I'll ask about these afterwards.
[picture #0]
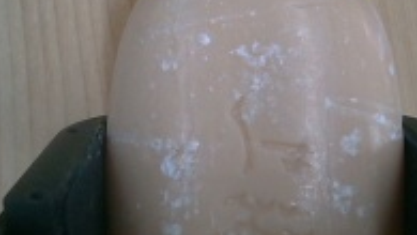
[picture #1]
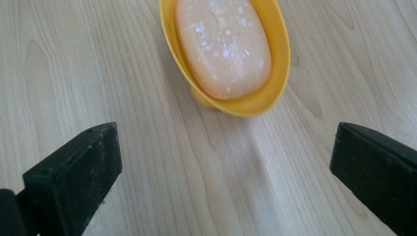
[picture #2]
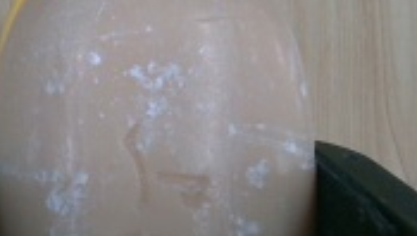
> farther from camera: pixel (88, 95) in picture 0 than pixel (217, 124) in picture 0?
yes
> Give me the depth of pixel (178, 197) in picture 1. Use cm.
roughly 16.8 centimetres
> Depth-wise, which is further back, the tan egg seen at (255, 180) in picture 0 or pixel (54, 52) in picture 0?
pixel (54, 52) in picture 0
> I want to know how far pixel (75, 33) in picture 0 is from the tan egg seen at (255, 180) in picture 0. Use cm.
roughly 14.3 centimetres
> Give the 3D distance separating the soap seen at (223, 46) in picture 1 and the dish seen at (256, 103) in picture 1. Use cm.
roughly 4.2 centimetres
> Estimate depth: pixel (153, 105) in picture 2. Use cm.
roughly 6.7 centimetres
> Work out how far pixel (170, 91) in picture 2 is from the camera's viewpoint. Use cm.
roughly 6.8 centimetres
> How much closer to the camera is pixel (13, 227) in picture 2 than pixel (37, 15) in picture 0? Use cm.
12.2 centimetres
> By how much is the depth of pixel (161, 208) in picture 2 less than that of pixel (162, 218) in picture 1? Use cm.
10.0 centimetres
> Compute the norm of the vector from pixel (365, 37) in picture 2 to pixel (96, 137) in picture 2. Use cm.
roughly 18.0 centimetres
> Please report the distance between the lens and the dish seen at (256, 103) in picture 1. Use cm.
roughly 13.9 centimetres
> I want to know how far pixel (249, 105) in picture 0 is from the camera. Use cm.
roughly 7.1 centimetres
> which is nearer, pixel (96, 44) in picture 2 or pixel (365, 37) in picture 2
pixel (96, 44) in picture 2
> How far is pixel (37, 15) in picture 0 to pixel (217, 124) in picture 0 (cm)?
roughly 14.4 centimetres
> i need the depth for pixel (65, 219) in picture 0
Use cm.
roughly 6.7 centimetres
